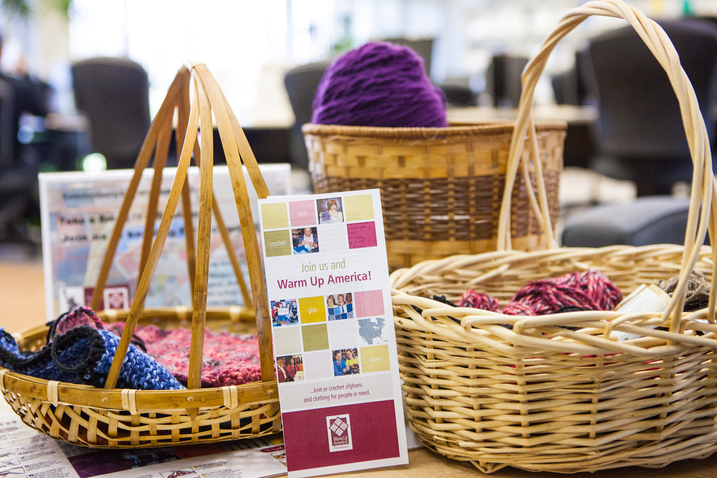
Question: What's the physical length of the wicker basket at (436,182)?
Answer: around 25.8 centimeters

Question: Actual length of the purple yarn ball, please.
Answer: around 13.6 centimeters

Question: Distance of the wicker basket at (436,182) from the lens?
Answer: around 86.8 centimeters

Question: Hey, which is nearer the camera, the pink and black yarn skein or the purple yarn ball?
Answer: the pink and black yarn skein

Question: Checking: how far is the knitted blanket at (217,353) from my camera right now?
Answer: around 78.2 centimeters

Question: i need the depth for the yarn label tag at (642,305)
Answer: around 67.0 centimeters

